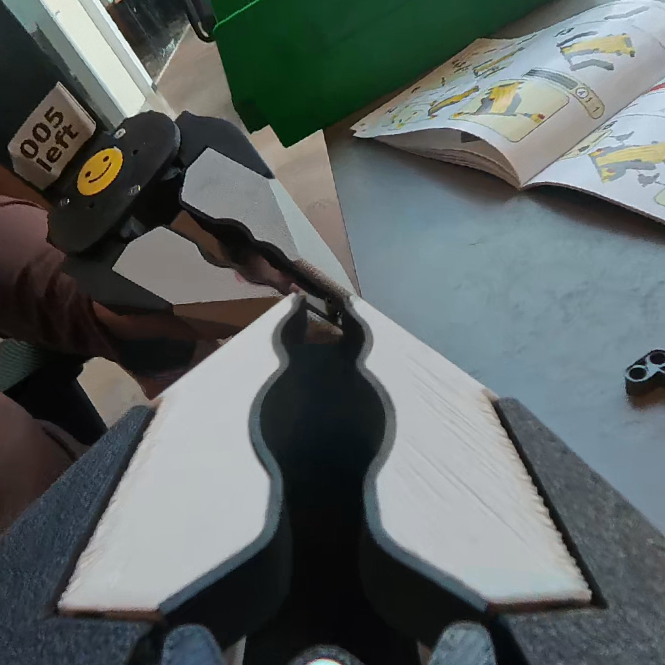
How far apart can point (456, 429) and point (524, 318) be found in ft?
0.437

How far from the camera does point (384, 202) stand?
0.318 meters

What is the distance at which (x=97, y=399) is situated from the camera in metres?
1.597

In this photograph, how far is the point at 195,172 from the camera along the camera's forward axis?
213mm

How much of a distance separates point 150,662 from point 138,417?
1.68 inches

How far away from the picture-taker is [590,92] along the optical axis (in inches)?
10.61

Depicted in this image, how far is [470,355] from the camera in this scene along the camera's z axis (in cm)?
20.7

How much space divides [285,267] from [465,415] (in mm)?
99

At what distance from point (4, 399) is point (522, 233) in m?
0.315

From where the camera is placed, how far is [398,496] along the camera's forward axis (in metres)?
0.077

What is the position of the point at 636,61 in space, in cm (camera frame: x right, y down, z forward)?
(15.4, -13.7, 27.4)

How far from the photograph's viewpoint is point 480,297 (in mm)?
227

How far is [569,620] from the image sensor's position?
0.061m

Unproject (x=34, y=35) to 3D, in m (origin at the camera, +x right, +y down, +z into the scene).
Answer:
(-2.111, -2.100, 3.833)

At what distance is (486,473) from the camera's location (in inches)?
3.20

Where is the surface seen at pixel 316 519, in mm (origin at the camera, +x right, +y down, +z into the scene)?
(-5, 66, 182)
